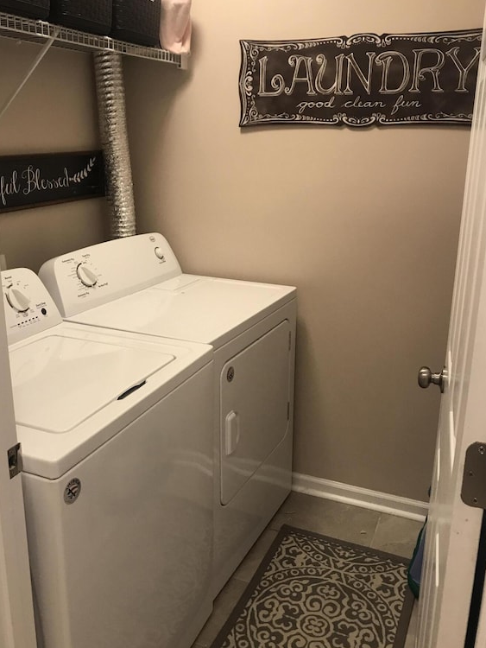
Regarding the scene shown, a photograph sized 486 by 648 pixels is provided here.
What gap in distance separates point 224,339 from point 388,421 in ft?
3.16

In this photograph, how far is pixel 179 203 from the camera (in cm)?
258

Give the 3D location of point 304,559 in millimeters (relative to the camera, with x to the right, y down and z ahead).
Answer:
(230, 885, 2312)

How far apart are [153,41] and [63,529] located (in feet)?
5.59

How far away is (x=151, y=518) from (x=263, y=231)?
1.32 m

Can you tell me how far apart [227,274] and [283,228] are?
0.32 meters

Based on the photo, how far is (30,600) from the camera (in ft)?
3.86

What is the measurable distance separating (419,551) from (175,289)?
1284 mm

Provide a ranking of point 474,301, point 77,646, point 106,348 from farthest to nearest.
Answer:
point 106,348, point 77,646, point 474,301

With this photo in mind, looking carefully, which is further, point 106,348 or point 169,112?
point 169,112

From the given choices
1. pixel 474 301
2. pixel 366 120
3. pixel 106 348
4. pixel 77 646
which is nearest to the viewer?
pixel 474 301

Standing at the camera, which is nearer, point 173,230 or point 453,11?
point 453,11

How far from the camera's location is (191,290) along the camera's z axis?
2.37 meters

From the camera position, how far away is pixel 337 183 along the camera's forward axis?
7.61ft

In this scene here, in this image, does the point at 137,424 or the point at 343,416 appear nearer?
the point at 137,424

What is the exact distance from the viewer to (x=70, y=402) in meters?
1.40

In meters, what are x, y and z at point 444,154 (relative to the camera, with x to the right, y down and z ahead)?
(0.71, -0.60, 2.15)

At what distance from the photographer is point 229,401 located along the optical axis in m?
1.97

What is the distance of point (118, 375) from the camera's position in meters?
1.54

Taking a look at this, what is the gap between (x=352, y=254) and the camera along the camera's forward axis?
237cm

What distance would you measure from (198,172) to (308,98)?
538 millimetres

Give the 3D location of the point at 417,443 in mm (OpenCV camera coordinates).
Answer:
(701, 480, 2471)

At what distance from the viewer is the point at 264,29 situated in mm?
2267
